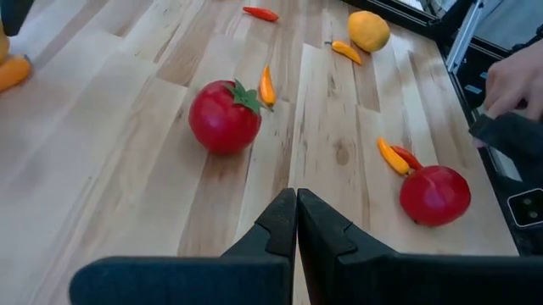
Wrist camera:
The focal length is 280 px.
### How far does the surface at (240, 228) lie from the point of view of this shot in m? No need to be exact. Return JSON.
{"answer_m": 0.25}

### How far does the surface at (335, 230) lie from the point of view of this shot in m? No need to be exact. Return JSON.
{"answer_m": 0.07}

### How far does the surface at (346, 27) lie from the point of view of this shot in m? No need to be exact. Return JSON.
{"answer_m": 0.51}

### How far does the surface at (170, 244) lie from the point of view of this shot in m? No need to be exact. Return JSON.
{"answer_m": 0.22}

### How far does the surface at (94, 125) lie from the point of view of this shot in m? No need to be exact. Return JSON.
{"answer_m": 0.25}

